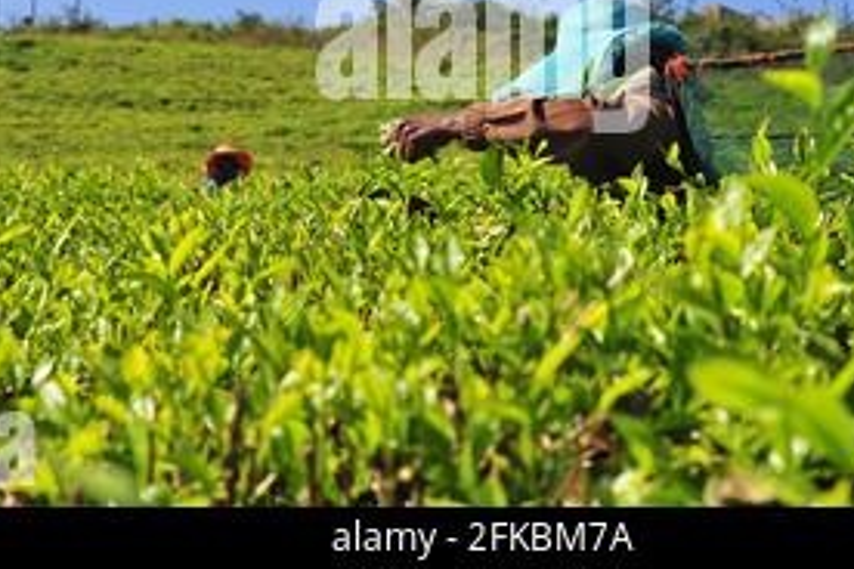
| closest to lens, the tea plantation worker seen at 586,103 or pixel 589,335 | pixel 589,335 |
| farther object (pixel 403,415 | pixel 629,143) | pixel 629,143 |
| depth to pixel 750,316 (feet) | 9.5 |
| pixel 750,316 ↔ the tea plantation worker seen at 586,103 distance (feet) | 6.7 |
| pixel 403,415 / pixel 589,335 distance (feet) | 1.0 |
